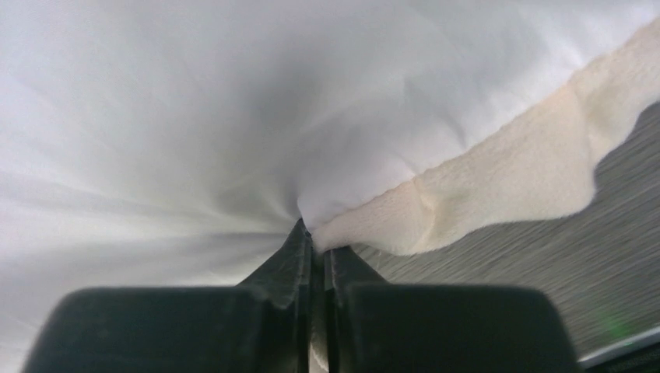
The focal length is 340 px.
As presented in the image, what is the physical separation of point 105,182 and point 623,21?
207 mm

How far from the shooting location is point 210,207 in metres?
0.154

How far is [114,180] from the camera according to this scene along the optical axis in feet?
0.491

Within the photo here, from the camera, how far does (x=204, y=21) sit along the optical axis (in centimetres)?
11.7

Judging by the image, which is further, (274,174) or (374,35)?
(274,174)

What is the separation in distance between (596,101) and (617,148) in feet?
0.077

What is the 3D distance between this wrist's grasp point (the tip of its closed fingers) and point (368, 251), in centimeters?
2.7

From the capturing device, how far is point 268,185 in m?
0.146

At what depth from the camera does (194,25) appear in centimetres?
11.7

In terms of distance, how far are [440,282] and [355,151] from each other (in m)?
0.082

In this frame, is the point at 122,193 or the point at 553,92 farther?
the point at 122,193

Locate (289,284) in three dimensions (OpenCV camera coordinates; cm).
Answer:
(-0.9, 2.2, 8.1)

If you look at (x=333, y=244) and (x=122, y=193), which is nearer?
(x=333, y=244)

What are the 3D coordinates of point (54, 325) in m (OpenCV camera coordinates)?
(-0.026, 0.013, 0.032)

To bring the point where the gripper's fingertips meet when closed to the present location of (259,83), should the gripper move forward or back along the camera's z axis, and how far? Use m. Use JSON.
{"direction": "back", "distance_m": 0.023}

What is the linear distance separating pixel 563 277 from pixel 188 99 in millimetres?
186

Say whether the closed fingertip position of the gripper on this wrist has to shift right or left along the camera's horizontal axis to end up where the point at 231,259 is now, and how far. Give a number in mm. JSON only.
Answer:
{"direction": "left", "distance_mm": 44}

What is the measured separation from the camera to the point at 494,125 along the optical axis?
0.126m

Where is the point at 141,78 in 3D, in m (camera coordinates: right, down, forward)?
(-0.071, -0.043, 0.128)

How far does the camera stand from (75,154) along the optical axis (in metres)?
0.145

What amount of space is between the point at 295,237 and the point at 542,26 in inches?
4.35

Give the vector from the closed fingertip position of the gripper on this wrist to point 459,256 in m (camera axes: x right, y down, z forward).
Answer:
(0.066, 0.013, 0.009)

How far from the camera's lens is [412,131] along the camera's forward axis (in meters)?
0.130

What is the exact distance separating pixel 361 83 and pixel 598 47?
8.1 cm

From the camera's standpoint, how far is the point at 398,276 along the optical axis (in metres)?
0.166
